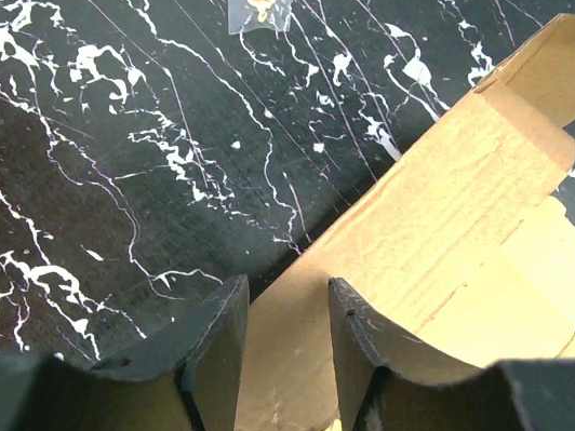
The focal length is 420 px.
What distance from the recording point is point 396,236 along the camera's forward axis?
156 millimetres

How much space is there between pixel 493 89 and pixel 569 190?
133mm

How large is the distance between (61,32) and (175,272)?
160 millimetres

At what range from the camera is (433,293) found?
5.96 inches

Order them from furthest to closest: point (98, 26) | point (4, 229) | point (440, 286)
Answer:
point (98, 26) → point (4, 229) → point (440, 286)

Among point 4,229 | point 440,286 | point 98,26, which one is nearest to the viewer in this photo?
point 440,286

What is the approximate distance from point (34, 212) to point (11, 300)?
0.166ft

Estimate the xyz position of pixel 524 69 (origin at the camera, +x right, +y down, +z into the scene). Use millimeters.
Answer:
(104, -64, 184)

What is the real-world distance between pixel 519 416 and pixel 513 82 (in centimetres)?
18.7

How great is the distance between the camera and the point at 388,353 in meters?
0.080

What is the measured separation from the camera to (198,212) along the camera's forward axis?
0.244 meters

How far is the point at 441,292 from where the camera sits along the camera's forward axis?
0.497ft

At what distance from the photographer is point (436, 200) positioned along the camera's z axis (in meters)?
0.158

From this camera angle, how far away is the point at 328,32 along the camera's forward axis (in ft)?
0.868

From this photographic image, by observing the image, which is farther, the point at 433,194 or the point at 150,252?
the point at 150,252

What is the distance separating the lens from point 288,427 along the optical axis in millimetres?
147

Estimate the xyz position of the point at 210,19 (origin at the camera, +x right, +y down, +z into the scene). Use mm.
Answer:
(-47, -119, 262)

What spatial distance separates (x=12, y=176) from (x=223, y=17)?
0.155 metres

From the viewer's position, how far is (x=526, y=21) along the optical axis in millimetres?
274

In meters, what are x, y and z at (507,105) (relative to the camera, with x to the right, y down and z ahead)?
(0.087, -0.044, 0.167)

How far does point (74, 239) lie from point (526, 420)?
248 millimetres

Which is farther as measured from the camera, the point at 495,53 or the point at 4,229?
the point at 495,53
